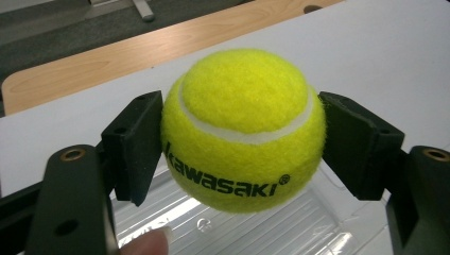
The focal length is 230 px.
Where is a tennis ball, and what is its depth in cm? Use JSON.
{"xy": [242, 124], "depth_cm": 8.0}
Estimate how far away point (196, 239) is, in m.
0.23
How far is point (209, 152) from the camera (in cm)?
8.2
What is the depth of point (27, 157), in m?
0.26
